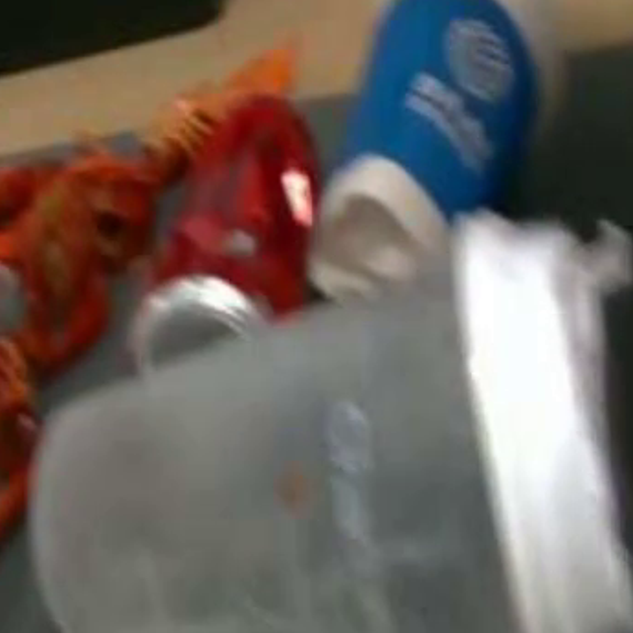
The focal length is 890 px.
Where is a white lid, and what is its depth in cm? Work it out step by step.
Location: (380, 224)
Edges: (309, 268), (425, 191)
Span in pixels = sqrt((425 - 309)^2 + (268 - 191)^2) = 139 px
Physical span ≈ 5.7 cm
Distance from the camera = focal length * physical span / span in pixels = 890 * 5.7 / 139 = 36.5 cm
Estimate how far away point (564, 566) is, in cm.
20.5
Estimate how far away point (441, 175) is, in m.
0.354
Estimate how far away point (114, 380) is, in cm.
38.9
